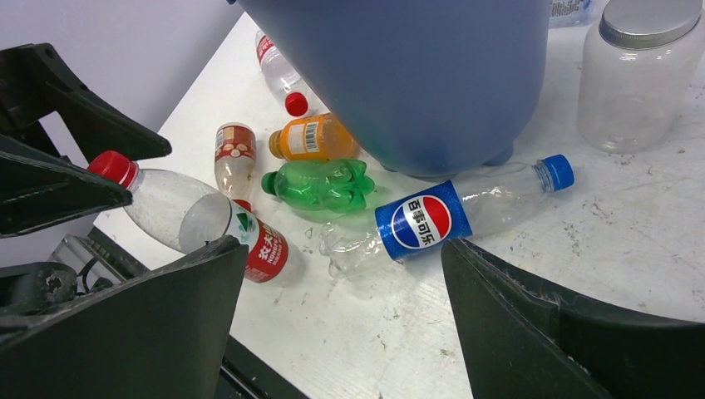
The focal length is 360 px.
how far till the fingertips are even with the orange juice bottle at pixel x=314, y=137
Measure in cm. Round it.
24 cm in the pointing direction.
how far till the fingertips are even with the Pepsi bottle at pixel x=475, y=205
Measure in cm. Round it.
11 cm in the pointing direction.
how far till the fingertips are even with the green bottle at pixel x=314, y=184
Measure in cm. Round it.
18 cm in the pointing direction.
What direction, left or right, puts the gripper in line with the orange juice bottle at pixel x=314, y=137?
Confirmed: left.
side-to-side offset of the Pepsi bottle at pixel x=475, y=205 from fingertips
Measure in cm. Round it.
Around 11 cm to the right.
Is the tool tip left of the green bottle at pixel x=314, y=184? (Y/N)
N
